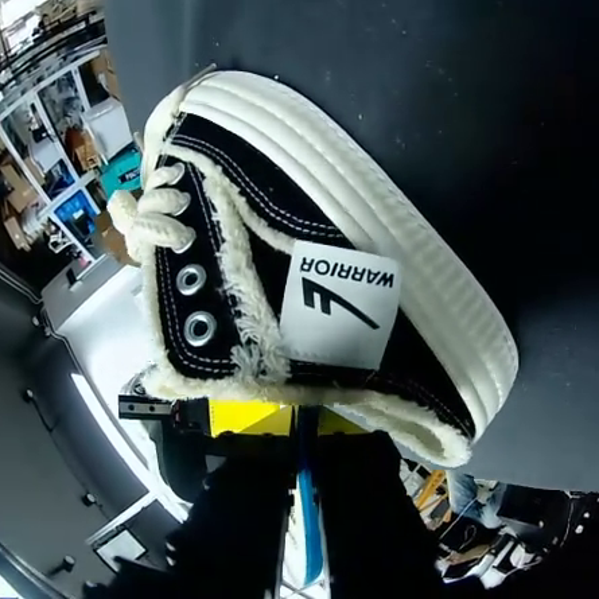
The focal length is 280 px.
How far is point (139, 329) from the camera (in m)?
2.958
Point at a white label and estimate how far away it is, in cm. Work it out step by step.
Position in the image: (341, 296)
Edges: (329, 364), (350, 250)
Apparent size = √((350 - 329)² + (364 - 250)²) = 116 px
Actual size ≈ 3.5 cm
Depth = focal length × actual size / apparent size = 280 × 3.5 / 116 = 8.4 cm
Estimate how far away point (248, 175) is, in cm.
9.7
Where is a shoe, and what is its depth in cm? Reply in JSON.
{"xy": [257, 182], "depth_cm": 9.6}
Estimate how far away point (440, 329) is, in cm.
8.3
